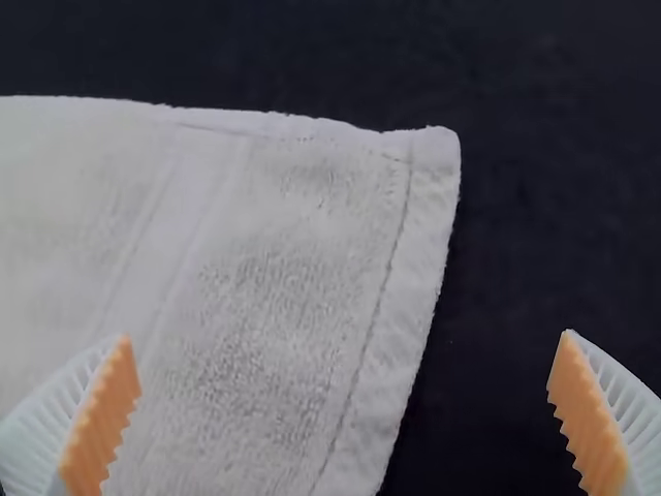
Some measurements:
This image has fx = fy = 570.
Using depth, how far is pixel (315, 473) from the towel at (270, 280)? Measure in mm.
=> 54 millimetres.
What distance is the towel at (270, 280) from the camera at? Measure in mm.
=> 154 millimetres.
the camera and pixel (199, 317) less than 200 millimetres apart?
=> Yes.
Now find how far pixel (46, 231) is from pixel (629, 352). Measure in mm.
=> 189 millimetres.
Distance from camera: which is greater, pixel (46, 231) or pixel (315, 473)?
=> Pixel (46, 231).
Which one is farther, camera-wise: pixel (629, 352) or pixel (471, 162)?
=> Pixel (471, 162).
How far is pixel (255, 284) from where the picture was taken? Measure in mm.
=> 153 millimetres.
